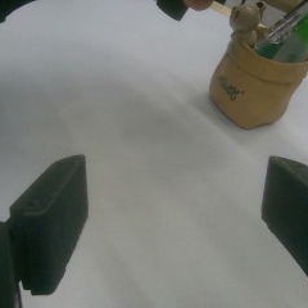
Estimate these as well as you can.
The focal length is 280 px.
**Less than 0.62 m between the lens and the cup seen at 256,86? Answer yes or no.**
yes

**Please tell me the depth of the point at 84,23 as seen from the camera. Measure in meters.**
I'd say 0.416 m.

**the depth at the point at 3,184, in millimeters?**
209 mm, roughly.

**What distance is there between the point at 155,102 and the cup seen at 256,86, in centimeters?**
Estimated: 10.3 cm.

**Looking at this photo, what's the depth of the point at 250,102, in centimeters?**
It's about 26.7 cm away.

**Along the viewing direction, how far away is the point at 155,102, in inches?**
Its depth is about 12.0 in.

